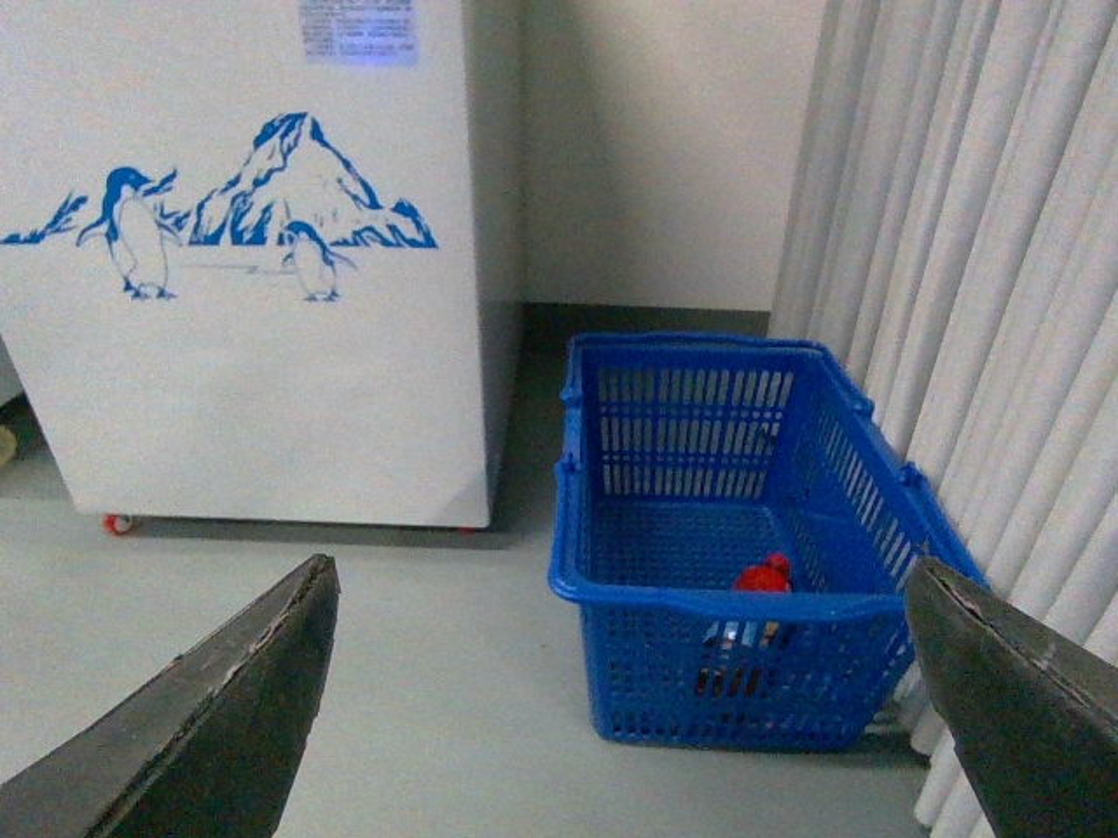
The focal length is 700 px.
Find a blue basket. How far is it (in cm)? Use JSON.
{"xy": [664, 690], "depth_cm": 63.9}
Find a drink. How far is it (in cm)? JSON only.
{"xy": [764, 573], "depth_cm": 79.9}
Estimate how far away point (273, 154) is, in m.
0.643
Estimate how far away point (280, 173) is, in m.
0.652
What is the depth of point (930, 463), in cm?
62.5
